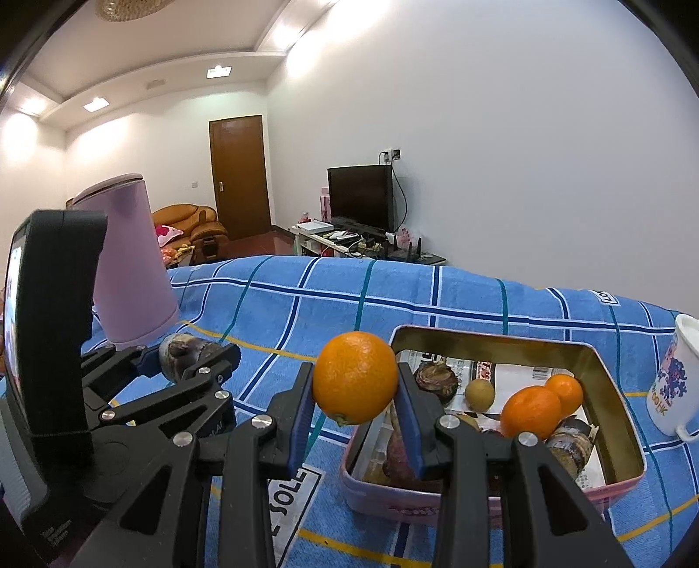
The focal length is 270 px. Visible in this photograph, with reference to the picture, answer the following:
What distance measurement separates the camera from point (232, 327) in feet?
1.022

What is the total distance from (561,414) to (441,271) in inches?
7.90

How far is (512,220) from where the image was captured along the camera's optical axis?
42.70 inches

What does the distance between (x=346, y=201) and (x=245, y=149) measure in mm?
2875

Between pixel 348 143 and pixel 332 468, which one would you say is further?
pixel 348 143

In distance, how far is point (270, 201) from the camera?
4.161m

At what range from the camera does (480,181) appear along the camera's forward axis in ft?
3.814

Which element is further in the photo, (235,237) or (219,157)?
(235,237)

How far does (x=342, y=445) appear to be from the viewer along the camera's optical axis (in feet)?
0.577

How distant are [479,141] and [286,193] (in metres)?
2.981

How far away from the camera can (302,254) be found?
252.8 centimetres

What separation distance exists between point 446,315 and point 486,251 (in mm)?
1200

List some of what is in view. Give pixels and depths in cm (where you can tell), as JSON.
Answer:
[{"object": "white printed mug", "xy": [675, 385]}, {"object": "small yellow-green fruit", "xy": [479, 392], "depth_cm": 18.6}, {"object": "pink tin box", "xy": [621, 437]}, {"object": "TV", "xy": [361, 197], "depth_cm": 182.6}]

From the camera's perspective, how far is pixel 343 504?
0.435ft

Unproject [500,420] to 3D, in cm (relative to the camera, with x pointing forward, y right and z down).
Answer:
(16.4, 11.0, 8.9)

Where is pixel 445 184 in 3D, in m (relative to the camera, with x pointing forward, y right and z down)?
(1.352, 0.526, -0.657)

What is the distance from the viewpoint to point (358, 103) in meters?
1.714

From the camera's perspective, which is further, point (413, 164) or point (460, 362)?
point (413, 164)
